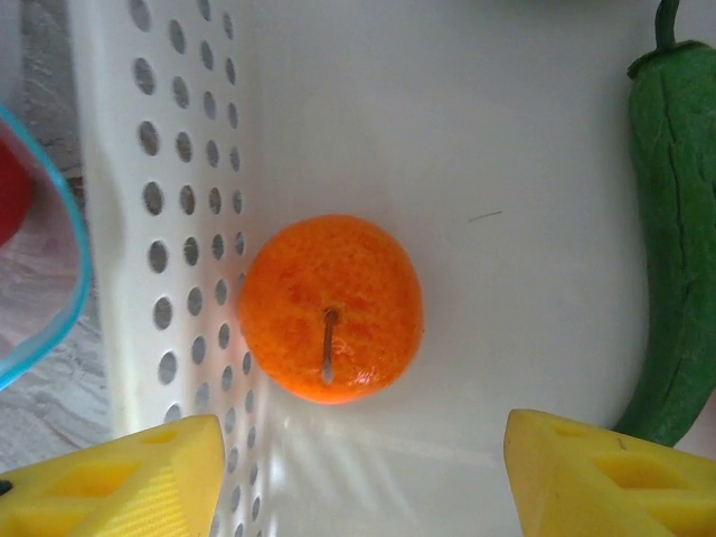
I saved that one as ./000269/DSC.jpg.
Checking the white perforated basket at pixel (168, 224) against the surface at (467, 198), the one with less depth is the white perforated basket at pixel (168, 224).
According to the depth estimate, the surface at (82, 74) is 9 cm from the camera.
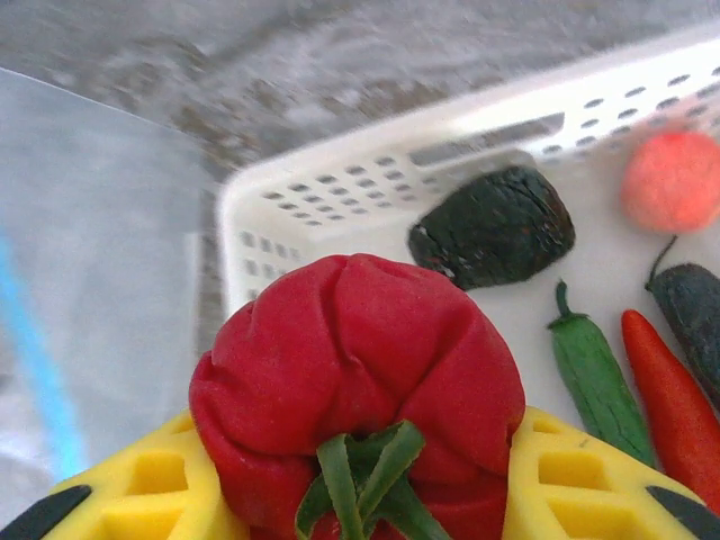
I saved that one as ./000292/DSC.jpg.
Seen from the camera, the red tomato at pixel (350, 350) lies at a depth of 7 cm.
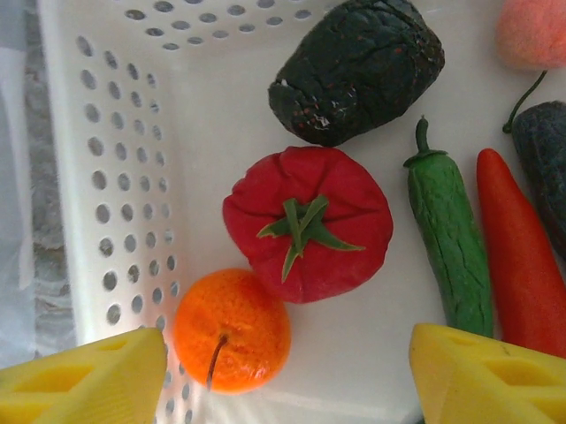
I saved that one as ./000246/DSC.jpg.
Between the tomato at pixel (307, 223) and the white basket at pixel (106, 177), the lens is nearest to the tomato.
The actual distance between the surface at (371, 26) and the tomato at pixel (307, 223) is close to 8 cm.
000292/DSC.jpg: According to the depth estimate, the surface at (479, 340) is 7 cm from the camera.
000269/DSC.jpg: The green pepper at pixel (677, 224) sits 13 cm from the camera.
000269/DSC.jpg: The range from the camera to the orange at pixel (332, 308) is 13 cm.
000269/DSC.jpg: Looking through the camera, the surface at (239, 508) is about 16 cm away.
